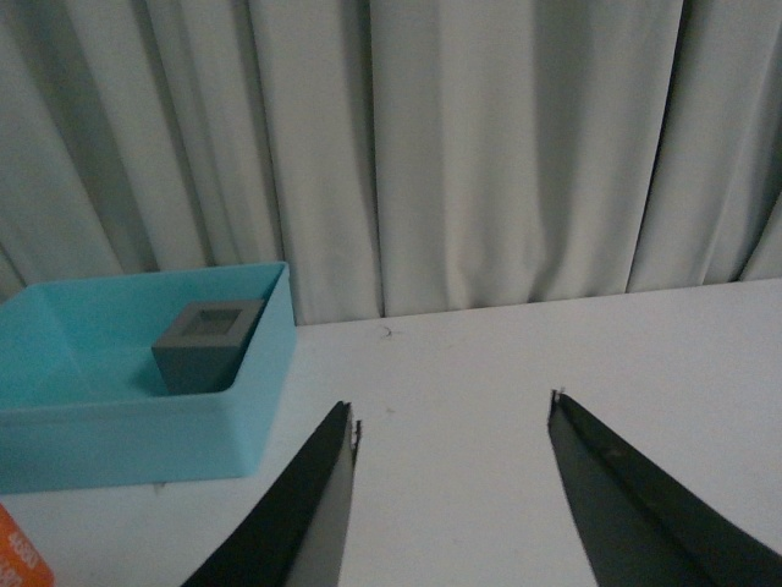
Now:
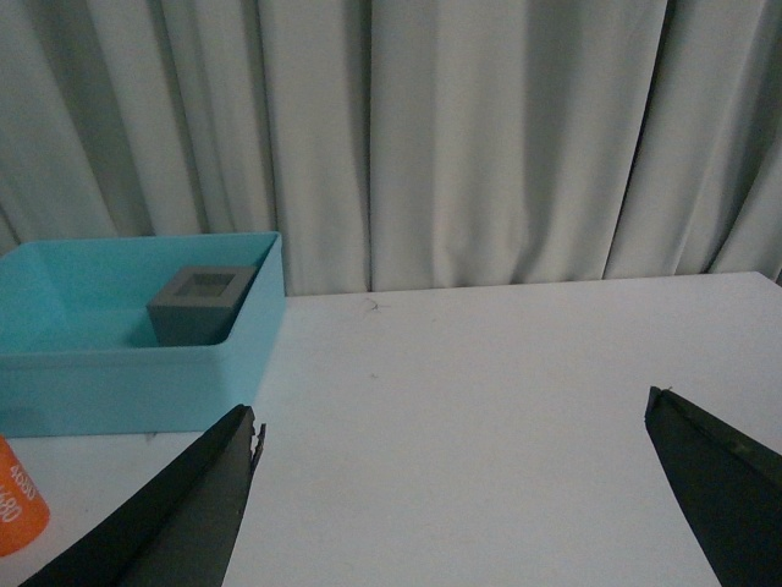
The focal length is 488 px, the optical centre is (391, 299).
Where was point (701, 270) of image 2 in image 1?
[731, 279]
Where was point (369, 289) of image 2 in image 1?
[382, 314]
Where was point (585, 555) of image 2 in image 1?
out of view
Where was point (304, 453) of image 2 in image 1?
hidden
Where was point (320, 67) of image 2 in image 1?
[320, 91]
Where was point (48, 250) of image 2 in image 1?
[52, 290]
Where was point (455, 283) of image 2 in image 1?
[470, 304]
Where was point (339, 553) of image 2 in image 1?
out of view
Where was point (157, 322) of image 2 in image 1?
[163, 364]
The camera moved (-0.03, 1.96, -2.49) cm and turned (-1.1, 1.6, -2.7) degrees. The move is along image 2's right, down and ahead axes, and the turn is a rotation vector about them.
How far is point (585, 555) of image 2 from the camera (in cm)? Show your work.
In image 1: out of view, so can't triangulate
Depth by eye ≈ 34.1 cm
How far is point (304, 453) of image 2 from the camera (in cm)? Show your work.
In image 1: hidden, so can't triangulate
Depth by eye ≈ 42.8 cm
